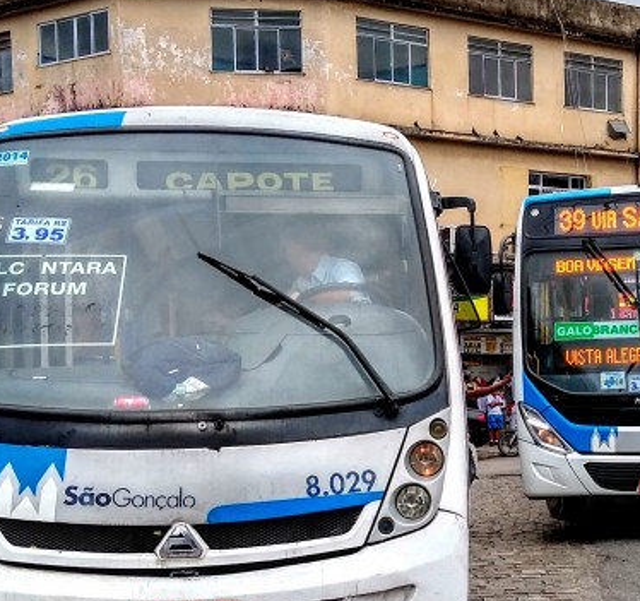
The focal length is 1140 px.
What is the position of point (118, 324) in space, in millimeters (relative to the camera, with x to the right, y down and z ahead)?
(-785, 94, 4495)

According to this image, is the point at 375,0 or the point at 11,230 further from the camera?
the point at 375,0

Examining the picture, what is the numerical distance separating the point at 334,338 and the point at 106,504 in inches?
41.8

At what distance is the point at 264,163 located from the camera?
4931 millimetres

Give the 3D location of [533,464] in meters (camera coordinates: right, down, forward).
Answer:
(1.77, 1.36, 9.37)

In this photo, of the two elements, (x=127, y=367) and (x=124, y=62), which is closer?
(x=127, y=367)

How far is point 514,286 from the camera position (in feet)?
32.2

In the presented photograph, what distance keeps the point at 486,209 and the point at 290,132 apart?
68.5 ft

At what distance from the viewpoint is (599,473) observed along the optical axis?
9.12 metres

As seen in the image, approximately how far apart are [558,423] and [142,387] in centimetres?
565

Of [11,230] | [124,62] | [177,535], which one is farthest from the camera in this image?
[124,62]

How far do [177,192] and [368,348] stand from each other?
108cm

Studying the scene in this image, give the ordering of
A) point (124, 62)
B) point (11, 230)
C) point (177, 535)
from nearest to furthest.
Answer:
point (177, 535) < point (11, 230) < point (124, 62)

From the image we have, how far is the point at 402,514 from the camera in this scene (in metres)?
4.19

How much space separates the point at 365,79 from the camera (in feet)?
79.1

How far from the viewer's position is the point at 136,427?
13.5ft

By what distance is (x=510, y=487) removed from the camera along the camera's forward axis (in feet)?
48.9

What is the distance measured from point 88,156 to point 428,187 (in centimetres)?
151

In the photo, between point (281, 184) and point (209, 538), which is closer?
point (209, 538)

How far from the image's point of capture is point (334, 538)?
412 cm

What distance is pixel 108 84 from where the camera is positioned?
23350 mm

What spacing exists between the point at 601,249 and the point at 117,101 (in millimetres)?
15533

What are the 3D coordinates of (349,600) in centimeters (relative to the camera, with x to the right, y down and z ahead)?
(11, 107, 407)
